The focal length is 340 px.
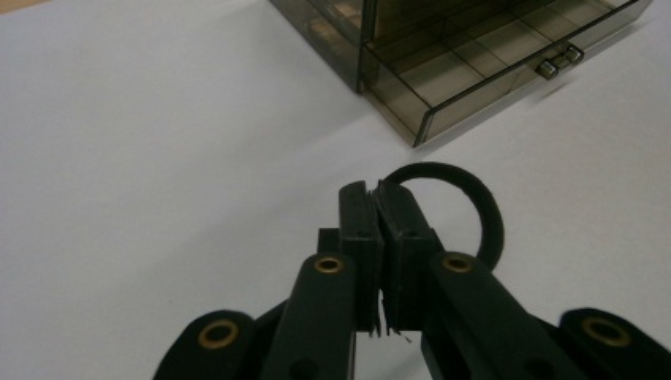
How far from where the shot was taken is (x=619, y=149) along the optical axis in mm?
208

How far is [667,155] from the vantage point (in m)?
0.206

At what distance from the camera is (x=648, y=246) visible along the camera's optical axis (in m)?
0.177

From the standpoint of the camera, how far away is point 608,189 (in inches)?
7.62

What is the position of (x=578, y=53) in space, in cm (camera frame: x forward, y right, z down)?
(21.8, 15.5, -8.8)

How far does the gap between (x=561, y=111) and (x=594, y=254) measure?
9.8 cm

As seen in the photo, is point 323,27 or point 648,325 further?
point 323,27

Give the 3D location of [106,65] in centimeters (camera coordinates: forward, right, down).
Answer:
(23.8, -16.0, -8.7)

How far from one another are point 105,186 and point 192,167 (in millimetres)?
48

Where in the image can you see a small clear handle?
(559, 62)

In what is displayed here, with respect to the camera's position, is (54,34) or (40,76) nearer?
(40,76)

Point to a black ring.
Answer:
[483, 217]

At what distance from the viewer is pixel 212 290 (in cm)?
16.2

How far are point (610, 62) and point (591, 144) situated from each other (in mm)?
85

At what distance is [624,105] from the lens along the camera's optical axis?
0.226 m

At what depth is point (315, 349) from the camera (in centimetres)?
5.1

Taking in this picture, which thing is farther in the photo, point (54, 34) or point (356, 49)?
point (54, 34)

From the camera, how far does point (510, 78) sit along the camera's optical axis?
20.3 cm

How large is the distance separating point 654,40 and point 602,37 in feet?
0.153
